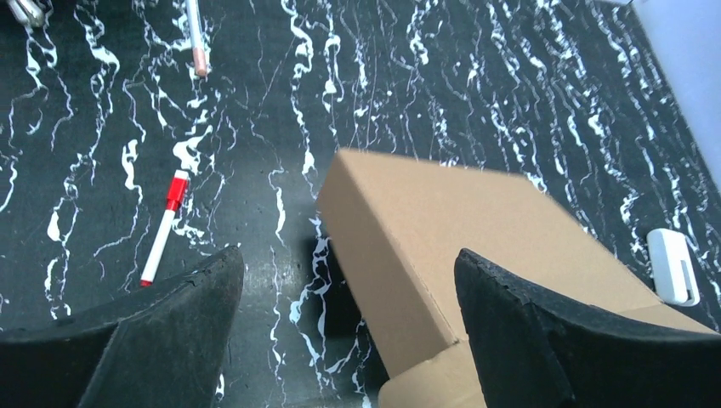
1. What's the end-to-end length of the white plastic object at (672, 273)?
about 0.105 m
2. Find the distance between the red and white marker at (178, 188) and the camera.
about 0.350 m
